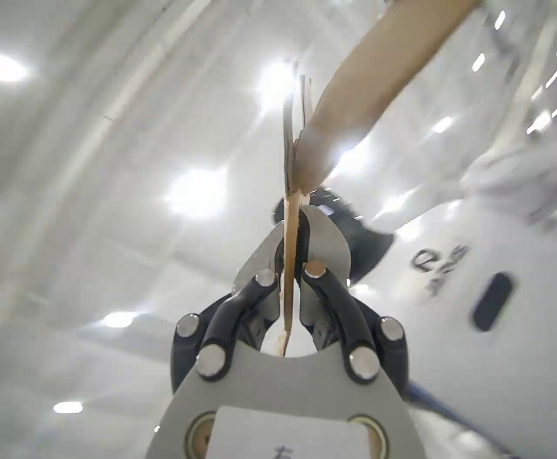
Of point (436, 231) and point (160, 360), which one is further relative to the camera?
point (160, 360)

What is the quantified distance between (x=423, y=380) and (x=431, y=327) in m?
0.06

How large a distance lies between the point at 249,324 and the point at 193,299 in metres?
4.82

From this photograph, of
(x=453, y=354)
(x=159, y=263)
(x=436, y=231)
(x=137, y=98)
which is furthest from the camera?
(x=159, y=263)

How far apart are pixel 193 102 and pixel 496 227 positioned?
13.995 ft

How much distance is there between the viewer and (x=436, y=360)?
220 millimetres

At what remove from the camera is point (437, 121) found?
356.0 centimetres

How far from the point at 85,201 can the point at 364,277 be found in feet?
15.57

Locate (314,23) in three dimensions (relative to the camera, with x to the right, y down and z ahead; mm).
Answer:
(393, -3239, 3288)

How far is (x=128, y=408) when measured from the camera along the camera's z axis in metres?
3.54

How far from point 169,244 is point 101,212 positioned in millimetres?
1265

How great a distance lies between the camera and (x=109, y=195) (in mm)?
3427

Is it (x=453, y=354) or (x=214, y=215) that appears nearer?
(x=453, y=354)

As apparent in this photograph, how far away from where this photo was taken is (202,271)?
13.705 feet

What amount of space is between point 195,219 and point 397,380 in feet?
14.19

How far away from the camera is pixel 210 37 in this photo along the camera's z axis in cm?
323.6

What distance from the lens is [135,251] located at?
12.327 ft

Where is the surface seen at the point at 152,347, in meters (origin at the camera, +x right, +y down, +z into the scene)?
(-2.714, 2.491, 3.849)

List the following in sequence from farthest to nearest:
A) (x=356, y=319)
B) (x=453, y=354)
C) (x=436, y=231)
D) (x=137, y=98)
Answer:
(x=137, y=98), (x=436, y=231), (x=453, y=354), (x=356, y=319)

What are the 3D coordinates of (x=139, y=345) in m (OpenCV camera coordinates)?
(-2.939, 2.444, 3.786)

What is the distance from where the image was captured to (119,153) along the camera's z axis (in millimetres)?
3391

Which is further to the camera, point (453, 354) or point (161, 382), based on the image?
point (161, 382)

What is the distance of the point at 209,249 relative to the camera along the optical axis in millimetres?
4131
